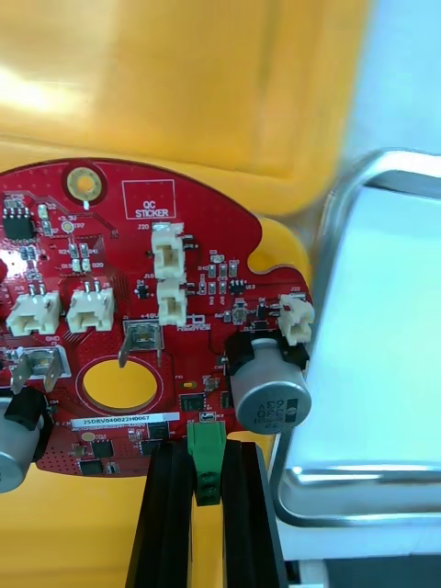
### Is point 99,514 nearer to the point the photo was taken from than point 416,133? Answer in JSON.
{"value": false}

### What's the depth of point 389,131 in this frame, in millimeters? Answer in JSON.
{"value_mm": 216}

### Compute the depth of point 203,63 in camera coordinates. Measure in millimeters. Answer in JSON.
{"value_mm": 191}

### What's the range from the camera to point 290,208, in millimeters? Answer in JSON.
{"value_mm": 151}

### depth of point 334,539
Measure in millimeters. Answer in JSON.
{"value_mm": 307}

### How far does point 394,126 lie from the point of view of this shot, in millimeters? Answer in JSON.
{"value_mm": 215}

